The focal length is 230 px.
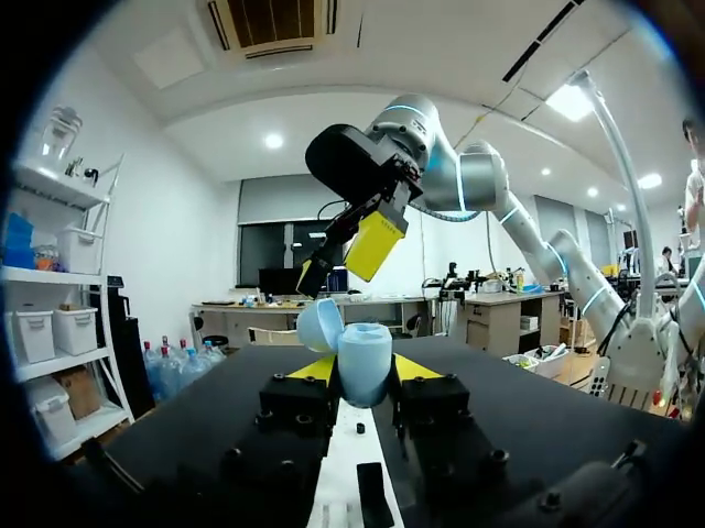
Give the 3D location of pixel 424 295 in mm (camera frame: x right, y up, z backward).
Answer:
(714, -312, -2642)

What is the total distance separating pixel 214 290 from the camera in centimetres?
264.4

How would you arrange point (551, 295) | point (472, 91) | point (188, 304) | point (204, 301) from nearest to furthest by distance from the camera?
1. point (472, 91)
2. point (551, 295)
3. point (188, 304)
4. point (204, 301)

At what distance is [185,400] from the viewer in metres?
0.26

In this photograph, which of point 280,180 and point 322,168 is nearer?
point 322,168

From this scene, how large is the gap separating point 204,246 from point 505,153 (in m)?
3.90

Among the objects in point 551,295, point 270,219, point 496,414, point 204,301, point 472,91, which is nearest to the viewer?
point 496,414

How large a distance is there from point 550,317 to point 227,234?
402.6cm

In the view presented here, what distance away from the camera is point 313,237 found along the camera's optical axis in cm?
309.7

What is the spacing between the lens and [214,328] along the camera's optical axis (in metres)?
2.62

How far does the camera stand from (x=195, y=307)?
2126 millimetres

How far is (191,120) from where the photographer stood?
1368mm

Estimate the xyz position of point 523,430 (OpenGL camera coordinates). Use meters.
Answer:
(0.200, -0.203, -0.183)

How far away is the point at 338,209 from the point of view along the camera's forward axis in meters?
3.10

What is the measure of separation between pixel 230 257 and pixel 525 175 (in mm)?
4412

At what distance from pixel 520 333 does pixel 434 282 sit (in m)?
1.05

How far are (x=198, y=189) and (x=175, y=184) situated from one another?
47.7 cm

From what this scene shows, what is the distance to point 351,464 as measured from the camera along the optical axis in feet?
0.58

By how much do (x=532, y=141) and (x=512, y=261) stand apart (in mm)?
1839

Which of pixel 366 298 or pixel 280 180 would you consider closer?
pixel 366 298

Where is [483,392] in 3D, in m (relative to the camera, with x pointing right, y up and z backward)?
(0.203, -0.210, -0.316)

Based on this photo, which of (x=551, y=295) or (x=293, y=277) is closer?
(x=551, y=295)

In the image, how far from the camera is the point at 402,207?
15.8 centimetres
